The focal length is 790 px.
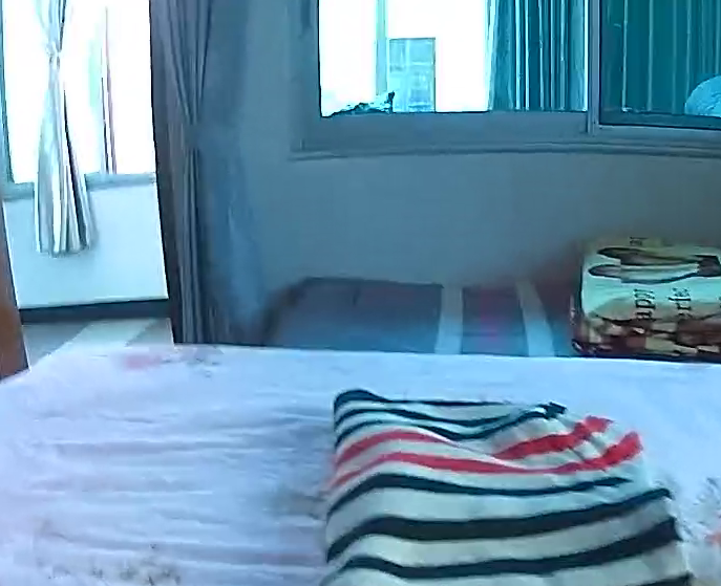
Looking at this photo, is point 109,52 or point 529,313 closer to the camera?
point 529,313

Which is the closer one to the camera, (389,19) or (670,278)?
(670,278)

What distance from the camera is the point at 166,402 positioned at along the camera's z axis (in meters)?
0.761

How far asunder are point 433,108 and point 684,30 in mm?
800

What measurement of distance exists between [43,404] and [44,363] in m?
0.136

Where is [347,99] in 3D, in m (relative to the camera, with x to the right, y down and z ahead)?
(-0.049, -0.589, 2.324)

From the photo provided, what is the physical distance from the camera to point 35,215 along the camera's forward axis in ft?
12.532

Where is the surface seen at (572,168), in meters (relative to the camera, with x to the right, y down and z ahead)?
(0.585, -0.362, 2.130)

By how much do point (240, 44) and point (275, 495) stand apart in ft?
5.837

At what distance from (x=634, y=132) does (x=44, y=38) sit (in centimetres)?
307.0

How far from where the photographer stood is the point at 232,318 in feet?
7.155

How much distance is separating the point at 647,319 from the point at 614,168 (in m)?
0.710

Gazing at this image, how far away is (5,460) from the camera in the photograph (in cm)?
64.0

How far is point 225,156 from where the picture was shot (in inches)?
84.16

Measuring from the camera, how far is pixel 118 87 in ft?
12.416

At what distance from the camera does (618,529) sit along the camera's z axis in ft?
1.395

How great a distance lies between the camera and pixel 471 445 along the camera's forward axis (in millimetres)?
571

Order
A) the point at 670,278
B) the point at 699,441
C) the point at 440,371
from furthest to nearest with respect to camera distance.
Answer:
1. the point at 670,278
2. the point at 440,371
3. the point at 699,441

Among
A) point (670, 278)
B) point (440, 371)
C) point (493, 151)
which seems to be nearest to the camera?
point (440, 371)

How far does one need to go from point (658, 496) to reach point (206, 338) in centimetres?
189.0

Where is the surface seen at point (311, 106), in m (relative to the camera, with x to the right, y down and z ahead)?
(-0.153, -0.545, 2.236)

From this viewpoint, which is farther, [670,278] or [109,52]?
[109,52]

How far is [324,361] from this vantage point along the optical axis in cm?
86.4
